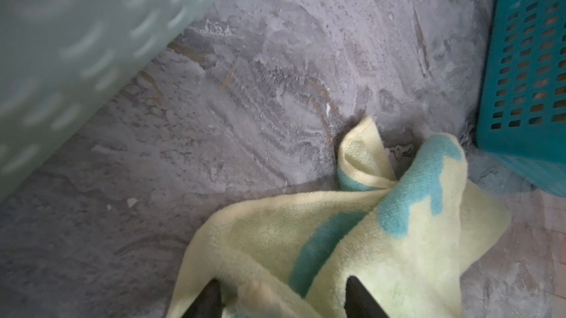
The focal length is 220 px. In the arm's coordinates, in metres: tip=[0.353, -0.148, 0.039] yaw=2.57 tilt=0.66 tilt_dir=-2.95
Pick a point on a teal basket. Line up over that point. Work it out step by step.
Teal basket: pixel (541, 116)
Where the gripper would land: (280, 291)
Offset right in the image: about 0.239 m
Offset up in the image: about 0.085 m
Image right, in the arm's axes = (cos(yaw), sin(yaw)) = (cos(2.57), sin(2.57)) = (-0.841, 0.541)
Image up, in the arm's axes = (-sin(yaw), cos(yaw)) = (-0.541, -0.841)
Move = offset right * image right + offset up * image up = 0.239 * (-0.841, 0.541) + 0.085 * (-0.541, -0.841) = (-0.247, 0.058) m
Goal = tip + move = (0.353, -0.148) + (-0.247, 0.058) = (0.106, -0.090) m
Distance to move = sqrt((-0.247)^2 + 0.058^2) = 0.254 m
Lined up before moving (within 0.02 m)? 0.254 >= 0.02, so no
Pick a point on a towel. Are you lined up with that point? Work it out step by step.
Towel: pixel (401, 234)
Where the gripper would land: (280, 291)
Offset right in the image: about 0.070 m
Offset up in the image: about 0.014 m
Image right, in the arm's axes = (cos(yaw), sin(yaw)) = (cos(2.57), sin(2.57)) = (-0.841, 0.541)
Image up, in the arm's axes = (-sin(yaw), cos(yaw)) = (-0.541, -0.841)
Move = offset right * image right + offset up * image up = 0.070 * (-0.841, 0.541) + 0.014 * (-0.541, -0.841) = (-0.066, 0.026) m
Goal = tip + move = (0.353, -0.148) + (-0.066, 0.026) = (0.287, -0.122) m
Distance to move = sqrt((-0.066)^2 + 0.026^2) = 0.071 m
Lined up (within 0.02 m)? 0.071 >= 0.02, so no
